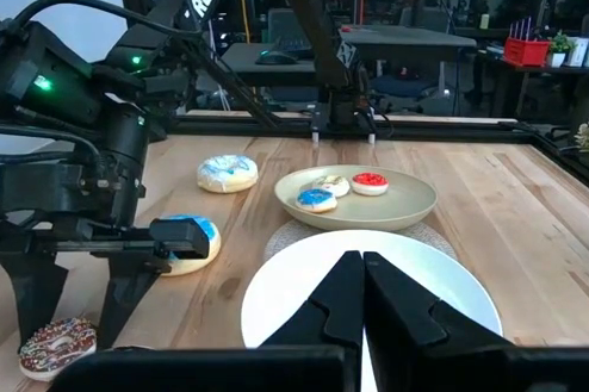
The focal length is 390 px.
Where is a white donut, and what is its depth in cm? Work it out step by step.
Pixel: (228, 173)
Opposite edges: (198, 173), (258, 173)
Size in pixels = 258 - 198 = 60 px
Actual size ~ 8.0 cm
Distance = focal length * actual size / size in pixels = 390 * 8.0 / 60 = 52.0 cm
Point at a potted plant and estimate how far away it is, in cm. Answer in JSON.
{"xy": [562, 45], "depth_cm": 232.2}
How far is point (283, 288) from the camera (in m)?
0.33
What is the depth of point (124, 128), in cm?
31.7
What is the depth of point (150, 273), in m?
0.31
